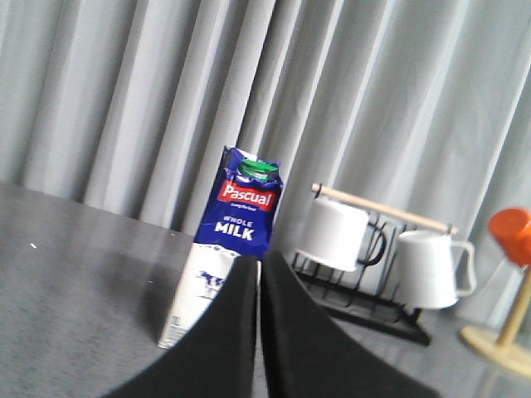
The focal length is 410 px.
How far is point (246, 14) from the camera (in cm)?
77.2
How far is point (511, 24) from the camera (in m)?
0.773
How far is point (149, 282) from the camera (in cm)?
52.8
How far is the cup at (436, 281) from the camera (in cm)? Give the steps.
Physical size ≈ 10.7 cm
Opposite edges: (436, 233), (436, 308)
Size in the image = 308 - 233 = 75 px
Distance from the camera = focal length × physical size / size in the image = 410 × 10.7 / 75 = 58.5 cm
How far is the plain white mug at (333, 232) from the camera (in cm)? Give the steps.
Physical size ≈ 9.0 cm
Opposite edges: (324, 264), (343, 204)
Size in the image = √((343 - 324)² + (264 - 204)²) = 63 px
Distance from the camera = focal length × physical size / size in the image = 410 × 9.0 / 63 = 58.6 cm
